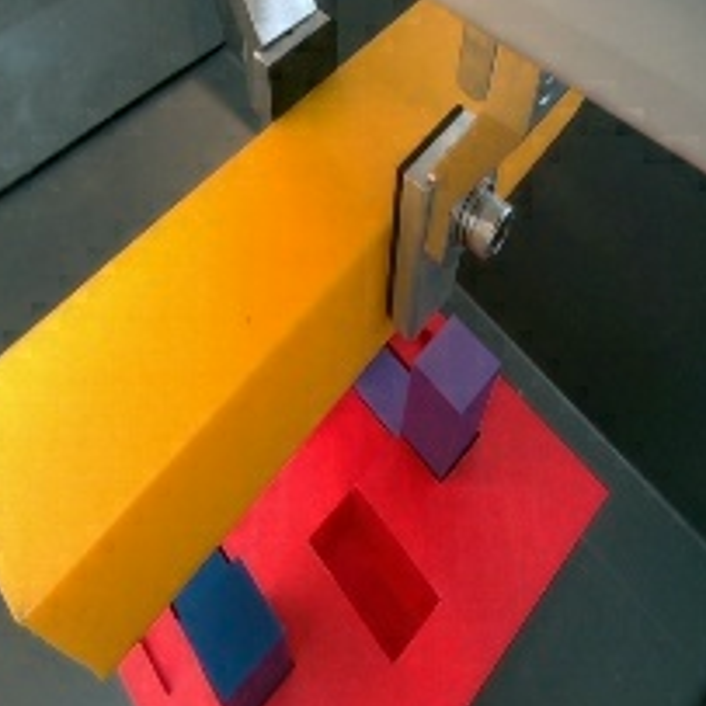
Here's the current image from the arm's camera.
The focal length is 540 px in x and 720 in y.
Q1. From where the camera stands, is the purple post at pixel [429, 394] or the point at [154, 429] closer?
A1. The point at [154, 429]

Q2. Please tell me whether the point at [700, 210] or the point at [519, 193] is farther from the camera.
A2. The point at [519, 193]

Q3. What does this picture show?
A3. It shows a yellow-orange block between metal gripper fingers over a red board with purple and blue pieces on it.

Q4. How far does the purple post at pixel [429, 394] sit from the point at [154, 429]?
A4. About 7in

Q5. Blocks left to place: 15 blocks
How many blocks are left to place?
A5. 15 blocks

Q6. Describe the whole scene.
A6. A long yellow-orange block is held between metal gripper fingers, above a red board with a rectangular recess. Purple and blue pieces stick up from the board. The surfaces around it are dark grey and black.

